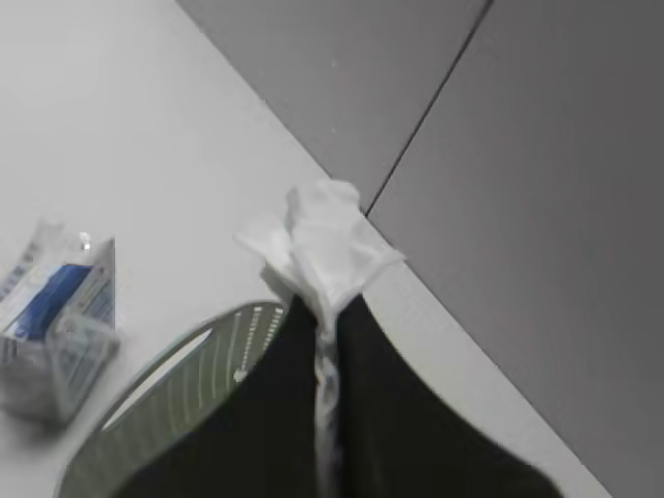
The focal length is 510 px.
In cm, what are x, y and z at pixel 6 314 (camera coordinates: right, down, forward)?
(-13.8, 3.6, 21.6)

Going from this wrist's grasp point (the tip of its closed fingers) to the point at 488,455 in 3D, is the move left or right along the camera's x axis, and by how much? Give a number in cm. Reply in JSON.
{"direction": "right", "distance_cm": 2.0}

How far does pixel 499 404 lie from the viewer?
0.373 m

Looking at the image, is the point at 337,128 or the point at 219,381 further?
the point at 337,128

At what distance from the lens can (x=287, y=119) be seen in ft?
1.608

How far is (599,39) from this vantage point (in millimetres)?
269

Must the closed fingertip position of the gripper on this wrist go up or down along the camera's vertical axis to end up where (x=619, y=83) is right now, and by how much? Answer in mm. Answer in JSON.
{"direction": "up", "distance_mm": 102}

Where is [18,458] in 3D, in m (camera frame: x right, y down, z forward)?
(-0.169, 0.122, 0.274)

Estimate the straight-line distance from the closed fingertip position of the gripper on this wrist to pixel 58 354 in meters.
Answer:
0.171

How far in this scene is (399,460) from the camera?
61mm

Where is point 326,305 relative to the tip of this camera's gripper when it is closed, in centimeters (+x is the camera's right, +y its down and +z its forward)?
(-0.1, -0.9, -1.1)

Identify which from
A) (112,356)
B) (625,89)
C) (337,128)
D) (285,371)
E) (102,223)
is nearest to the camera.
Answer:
(285,371)

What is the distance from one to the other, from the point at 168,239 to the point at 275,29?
0.213 meters

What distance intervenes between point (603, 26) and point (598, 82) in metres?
0.028

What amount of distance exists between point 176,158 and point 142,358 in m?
0.179

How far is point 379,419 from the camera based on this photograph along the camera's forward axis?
2.80 inches

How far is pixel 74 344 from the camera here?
9.82 inches

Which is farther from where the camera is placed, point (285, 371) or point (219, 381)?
point (219, 381)

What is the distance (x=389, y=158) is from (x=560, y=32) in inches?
6.22

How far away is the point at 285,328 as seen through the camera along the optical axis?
3.92 inches

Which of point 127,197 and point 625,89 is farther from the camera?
point 127,197

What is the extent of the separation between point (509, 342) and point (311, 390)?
13.07 inches

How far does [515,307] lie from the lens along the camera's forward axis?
1.199ft

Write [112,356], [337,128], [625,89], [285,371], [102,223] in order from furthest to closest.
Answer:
[337,128], [102,223], [112,356], [625,89], [285,371]

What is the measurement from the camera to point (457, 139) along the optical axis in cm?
35.6

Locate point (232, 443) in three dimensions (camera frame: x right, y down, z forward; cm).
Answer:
(-1.3, 2.7, 6.6)

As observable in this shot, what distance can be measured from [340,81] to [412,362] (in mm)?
230
